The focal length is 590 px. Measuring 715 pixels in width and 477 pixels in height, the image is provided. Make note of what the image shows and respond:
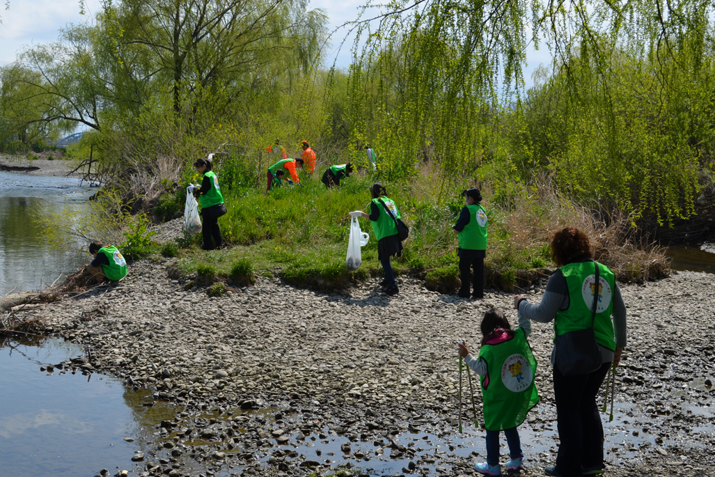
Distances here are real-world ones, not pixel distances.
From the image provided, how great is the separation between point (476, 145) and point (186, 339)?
5435 millimetres

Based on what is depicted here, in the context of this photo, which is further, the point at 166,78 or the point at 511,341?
the point at 166,78

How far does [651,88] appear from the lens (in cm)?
693

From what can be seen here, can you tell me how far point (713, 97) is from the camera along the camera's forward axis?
9.73 metres

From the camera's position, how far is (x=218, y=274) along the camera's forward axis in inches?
417

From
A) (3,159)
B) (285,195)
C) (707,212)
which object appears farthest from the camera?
(3,159)

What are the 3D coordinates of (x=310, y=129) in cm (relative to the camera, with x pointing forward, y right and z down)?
(2319, -187, -430)

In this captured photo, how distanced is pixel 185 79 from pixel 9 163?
39.2m

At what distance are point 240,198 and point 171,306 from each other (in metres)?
6.81

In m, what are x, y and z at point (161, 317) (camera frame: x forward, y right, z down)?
(9.10, -3.03, 1.22)

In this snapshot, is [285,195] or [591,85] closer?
[591,85]

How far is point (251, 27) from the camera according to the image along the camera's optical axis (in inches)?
927

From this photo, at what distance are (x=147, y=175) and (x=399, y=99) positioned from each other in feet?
55.1

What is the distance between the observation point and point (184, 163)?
62.9 ft

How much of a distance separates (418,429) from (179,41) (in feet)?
68.1

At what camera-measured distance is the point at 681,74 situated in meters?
4.68

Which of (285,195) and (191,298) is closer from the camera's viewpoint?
(191,298)

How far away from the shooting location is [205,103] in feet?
68.5

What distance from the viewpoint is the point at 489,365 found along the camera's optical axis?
14.7ft

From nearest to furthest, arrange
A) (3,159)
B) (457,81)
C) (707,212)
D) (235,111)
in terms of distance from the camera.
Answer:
(457,81) → (707,212) → (235,111) → (3,159)

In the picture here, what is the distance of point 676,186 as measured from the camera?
4939 mm

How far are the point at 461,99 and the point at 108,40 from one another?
22.1 meters

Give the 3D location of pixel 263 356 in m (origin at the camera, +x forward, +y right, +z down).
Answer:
(7.71, -1.22, 1.52)
